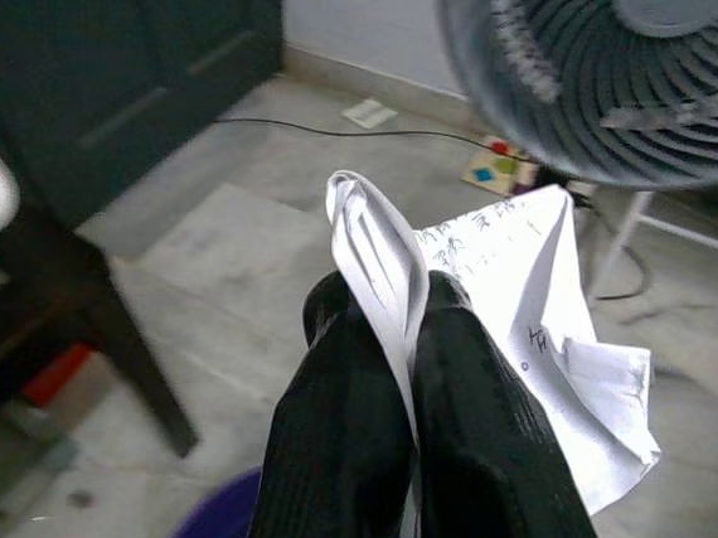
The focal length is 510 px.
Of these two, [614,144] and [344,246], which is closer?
[344,246]

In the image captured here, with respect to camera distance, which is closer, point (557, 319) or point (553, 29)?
point (557, 319)

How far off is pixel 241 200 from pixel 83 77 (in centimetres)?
35.9

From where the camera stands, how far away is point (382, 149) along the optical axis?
1178mm

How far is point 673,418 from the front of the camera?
0.837 metres

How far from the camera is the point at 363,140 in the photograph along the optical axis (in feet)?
3.918

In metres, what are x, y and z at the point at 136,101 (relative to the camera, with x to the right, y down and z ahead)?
(-0.438, -0.330, 0.983)

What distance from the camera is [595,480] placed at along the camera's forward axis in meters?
0.104

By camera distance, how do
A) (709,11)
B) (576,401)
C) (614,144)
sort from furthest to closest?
(614,144) → (709,11) → (576,401)

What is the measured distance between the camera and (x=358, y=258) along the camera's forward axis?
0.072 metres

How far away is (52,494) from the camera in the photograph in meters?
0.738

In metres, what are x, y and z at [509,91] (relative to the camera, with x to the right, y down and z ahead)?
(0.100, -0.118, 0.337)

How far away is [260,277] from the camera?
94.6cm

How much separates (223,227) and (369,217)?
98.1cm

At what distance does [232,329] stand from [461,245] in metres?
0.810

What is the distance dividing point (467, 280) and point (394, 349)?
54mm

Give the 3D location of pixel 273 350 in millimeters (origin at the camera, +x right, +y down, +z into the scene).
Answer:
(-145, 140, 862)

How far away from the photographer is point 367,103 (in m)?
1.274

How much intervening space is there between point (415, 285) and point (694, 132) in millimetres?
311

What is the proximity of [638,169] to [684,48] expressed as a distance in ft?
0.245

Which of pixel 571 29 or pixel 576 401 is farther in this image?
pixel 571 29

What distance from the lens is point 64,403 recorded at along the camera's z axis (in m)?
0.804

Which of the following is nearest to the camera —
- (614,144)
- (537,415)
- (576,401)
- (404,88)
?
(537,415)
